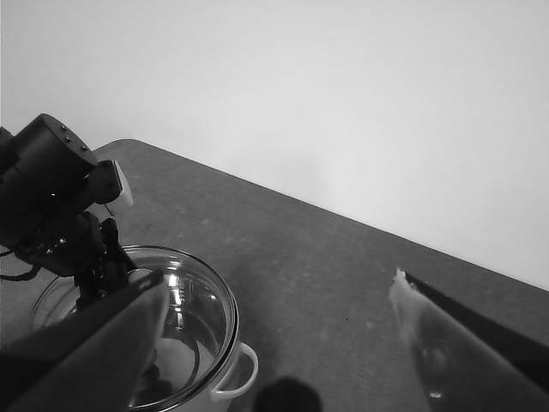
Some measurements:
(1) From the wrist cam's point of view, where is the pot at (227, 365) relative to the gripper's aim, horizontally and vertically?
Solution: Left: 6.2 cm / down: 26.8 cm.
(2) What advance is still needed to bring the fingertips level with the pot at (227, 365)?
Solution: ~24.1 cm.
